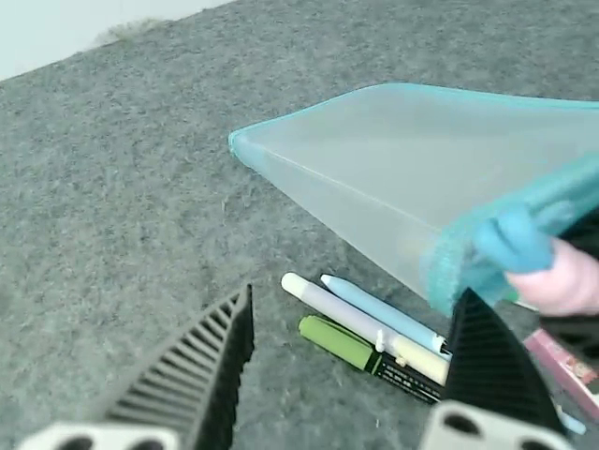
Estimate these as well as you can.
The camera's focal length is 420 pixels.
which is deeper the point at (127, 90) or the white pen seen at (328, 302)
point at (127, 90)
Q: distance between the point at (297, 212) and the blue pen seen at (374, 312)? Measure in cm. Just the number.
9.3
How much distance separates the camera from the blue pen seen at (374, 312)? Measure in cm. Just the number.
23.9
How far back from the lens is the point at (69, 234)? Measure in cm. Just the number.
30.9
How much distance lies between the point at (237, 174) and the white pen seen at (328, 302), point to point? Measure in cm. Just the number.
13.1
